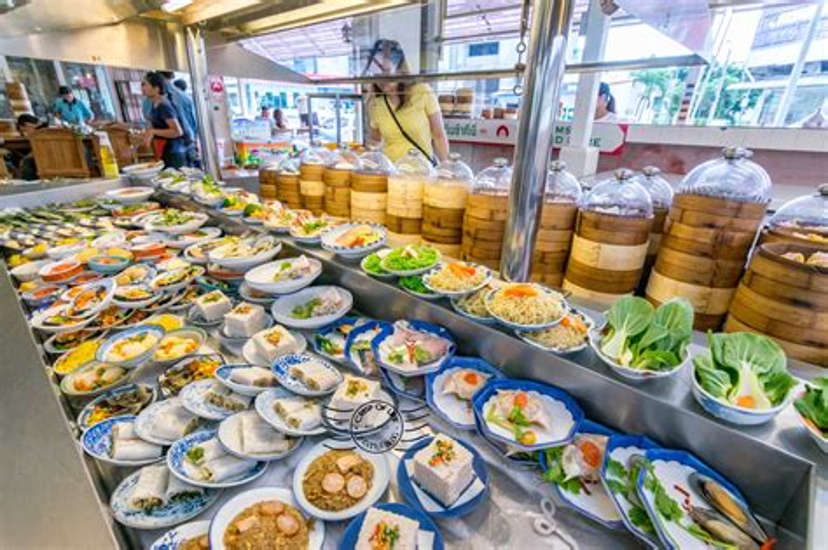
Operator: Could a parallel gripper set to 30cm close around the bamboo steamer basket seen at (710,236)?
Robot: Yes.
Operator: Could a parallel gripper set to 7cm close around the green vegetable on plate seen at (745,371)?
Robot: No.
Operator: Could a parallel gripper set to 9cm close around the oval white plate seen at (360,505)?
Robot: No.
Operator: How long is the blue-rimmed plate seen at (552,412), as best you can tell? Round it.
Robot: Approx. 17cm.
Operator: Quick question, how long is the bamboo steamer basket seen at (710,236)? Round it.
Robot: Approx. 32cm.
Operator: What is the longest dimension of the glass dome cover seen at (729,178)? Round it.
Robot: Approx. 16cm.
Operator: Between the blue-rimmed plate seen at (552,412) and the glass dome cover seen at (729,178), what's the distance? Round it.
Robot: Approx. 53cm.
